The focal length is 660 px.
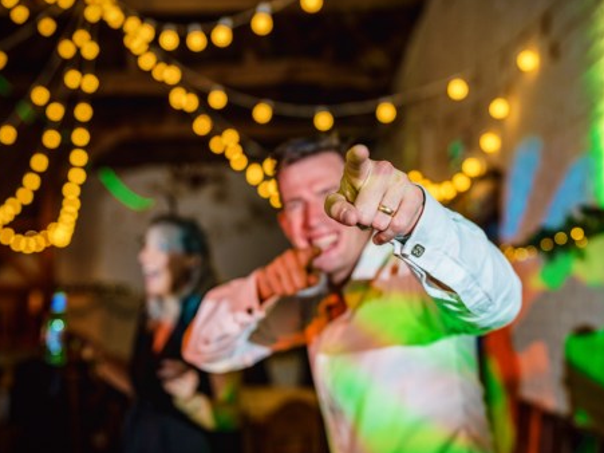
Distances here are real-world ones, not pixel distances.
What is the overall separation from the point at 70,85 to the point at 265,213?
5.57 metres

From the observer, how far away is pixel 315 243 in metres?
1.50

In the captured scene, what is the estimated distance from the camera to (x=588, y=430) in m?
2.58

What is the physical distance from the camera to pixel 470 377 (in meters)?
1.35

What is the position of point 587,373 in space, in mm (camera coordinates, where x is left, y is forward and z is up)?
(-1157, 2650, -595)

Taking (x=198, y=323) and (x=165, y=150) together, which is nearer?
(x=198, y=323)

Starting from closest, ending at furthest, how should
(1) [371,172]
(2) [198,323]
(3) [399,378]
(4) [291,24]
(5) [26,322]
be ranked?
(1) [371,172], (3) [399,378], (2) [198,323], (4) [291,24], (5) [26,322]

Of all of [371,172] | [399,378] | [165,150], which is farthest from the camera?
[165,150]

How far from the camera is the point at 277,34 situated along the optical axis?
6.87 metres

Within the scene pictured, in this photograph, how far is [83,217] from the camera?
35.1ft

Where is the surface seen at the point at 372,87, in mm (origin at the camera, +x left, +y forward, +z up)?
(-832, 7763, 1622)

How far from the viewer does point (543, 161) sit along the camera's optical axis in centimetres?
323

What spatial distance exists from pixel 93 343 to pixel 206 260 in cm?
68

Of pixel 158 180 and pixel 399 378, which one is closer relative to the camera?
pixel 399 378

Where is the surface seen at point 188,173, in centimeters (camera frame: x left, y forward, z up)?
(190, 1117, 88)

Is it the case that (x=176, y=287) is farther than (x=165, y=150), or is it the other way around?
(x=165, y=150)

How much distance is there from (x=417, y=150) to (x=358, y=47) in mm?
1563

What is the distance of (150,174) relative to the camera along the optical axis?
11.1 meters

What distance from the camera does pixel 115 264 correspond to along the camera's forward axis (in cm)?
1070

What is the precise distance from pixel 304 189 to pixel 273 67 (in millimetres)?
5837

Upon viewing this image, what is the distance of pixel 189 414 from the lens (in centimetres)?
277

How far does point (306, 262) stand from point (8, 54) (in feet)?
20.6

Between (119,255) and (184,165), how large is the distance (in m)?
1.81
